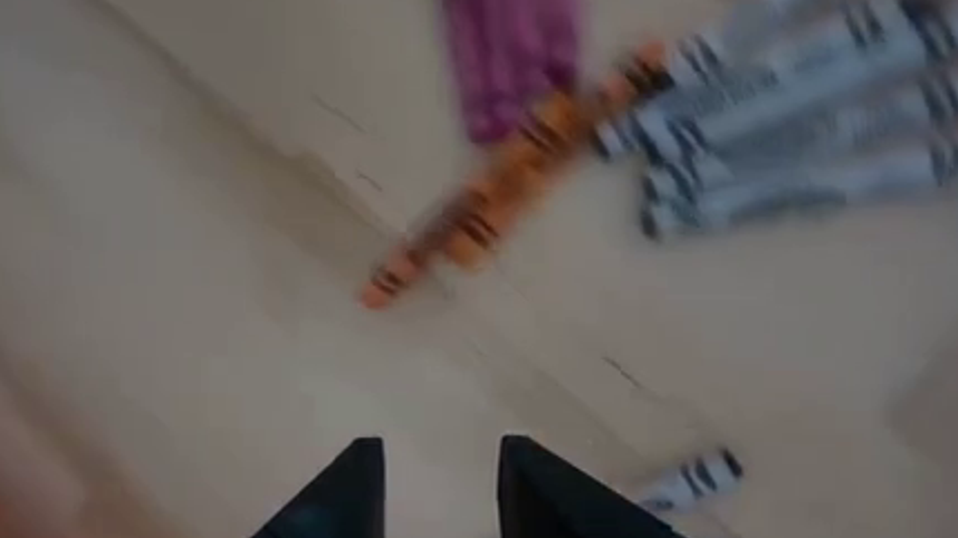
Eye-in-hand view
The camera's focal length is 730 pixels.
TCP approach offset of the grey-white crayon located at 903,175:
90 mm
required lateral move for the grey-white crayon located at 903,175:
Right
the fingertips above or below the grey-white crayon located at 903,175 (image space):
Below
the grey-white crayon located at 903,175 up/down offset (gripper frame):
Up 29 mm
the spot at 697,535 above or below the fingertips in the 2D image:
Below
